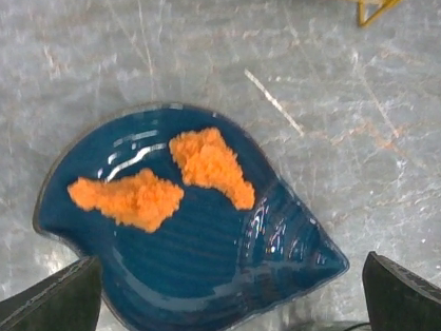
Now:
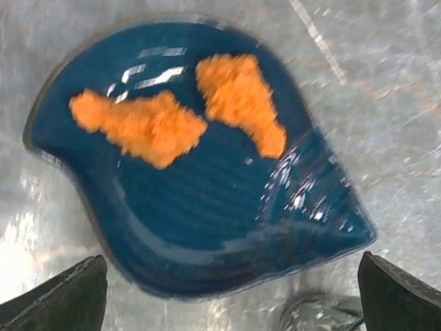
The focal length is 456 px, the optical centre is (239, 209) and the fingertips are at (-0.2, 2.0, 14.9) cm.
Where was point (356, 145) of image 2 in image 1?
[322, 187]
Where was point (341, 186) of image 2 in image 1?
[310, 224]
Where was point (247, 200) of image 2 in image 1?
[229, 249]
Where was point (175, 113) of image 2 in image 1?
[154, 185]
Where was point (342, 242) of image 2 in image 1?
[319, 274]
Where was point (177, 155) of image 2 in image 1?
[163, 219]
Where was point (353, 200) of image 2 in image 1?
[323, 236]
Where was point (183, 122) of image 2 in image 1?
[161, 192]
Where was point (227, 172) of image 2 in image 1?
[208, 227]
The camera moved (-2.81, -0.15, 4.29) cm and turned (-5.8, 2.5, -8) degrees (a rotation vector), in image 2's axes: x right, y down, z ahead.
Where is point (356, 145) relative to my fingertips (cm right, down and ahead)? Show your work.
Same point in image 1: (322, 187)
Lens distortion: small
Without the rotation = (322, 187) rotated by (5.8, -2.5, 8) degrees = (308, 151)
Disparity in x = 308 - 356 = -48 px
Pixels from centre = 308 - 239 = 69 px
Depth = (focal length * move right - pixels from centre * move ahead) / disparity = (456 * (-2.81) - 69 * 4.29) / (-48) = (-1281.36 - 296.01) / (-48) = -1577.37 / (-48) = 32.9 cm
Right of the camera = (x - centre x) * depth / focal length = (356 - 239) * 32.9 / 456 = 8.4 cm
Down from the camera = (y - centre y) * depth / focal length = (145 - 209) * 32.9 / 456 = -4.6 cm
From the fingertips = (right, down, depth) - fingertips = (8.4, -4.6, 32.9) - (-0.2, 2.0, 14.9) = (8.6, -6.6, 18.0) cm
Would the fingertips close on that exact spot? no
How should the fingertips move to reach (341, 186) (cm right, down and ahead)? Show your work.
Same point in image 1: (310, 224)
Lens distortion: small
Without the rotation = (310, 224) rotated by (5.8, -2.5, 8) degrees = (290, 186)
Disparity in x = 290 - 341 = -51 px
Pixels from centre = 290 - 239 = 51 px
Depth = (focal length * move right - pixels from centre * move ahead) / disparity = (456 * (-2.81) - 51 * 4.29) / (-51) = (-1281.36 - 218.79) / (-51) = -1500.15 / (-51) = 29.4 cm
Right of the camera = (x - centre x) * depth / focal length = (341 - 239) * 29.4 / 456 = 6.6 cm
Down from the camera = (y - centre y) * depth / focal length = (186 - 209) * 29.4 / 456 = -1.5 cm
From the fingertips = (right, down, depth) - fingertips = (6.6, -1.5, 29.4) - (-0.2, 2.0, 14.9) = (6.8, -3.5, 14.5) cm
Would the fingertips close on that exact spot? no
